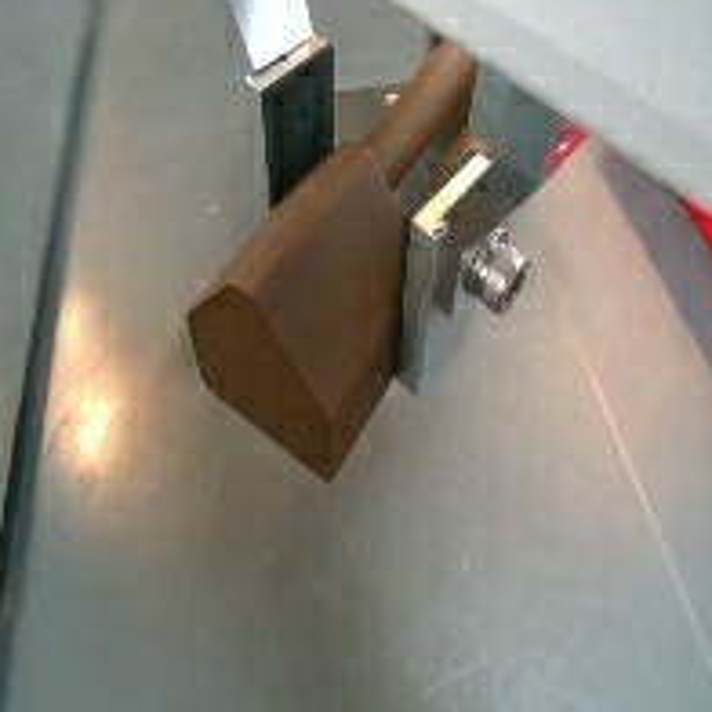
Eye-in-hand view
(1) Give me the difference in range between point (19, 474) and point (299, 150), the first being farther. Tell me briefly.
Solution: Approximately 8.4 cm.
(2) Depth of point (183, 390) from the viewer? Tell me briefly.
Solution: Looks like 25.0 cm.
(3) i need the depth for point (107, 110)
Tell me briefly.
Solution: Roughly 35.7 cm.
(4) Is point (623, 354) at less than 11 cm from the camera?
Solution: no
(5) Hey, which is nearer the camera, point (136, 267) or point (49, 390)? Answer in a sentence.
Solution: That would be point (49, 390).
